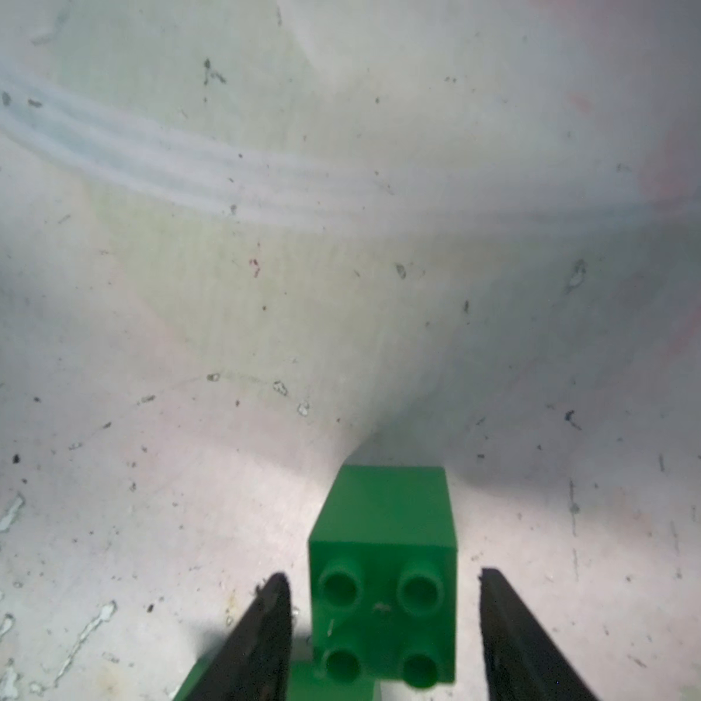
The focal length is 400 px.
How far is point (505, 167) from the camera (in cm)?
11.0
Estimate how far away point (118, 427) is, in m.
0.13
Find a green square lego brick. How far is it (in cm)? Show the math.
Position in the image: (383, 583)
Edges: (310, 577), (456, 577)
Apparent span = 456 − 310 = 146 px
Actual span ≈ 3.1 cm
Distance = focal length × actual span ÷ apparent span = 400 × 3.1 ÷ 146 = 8.5 cm
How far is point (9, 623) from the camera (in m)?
0.15
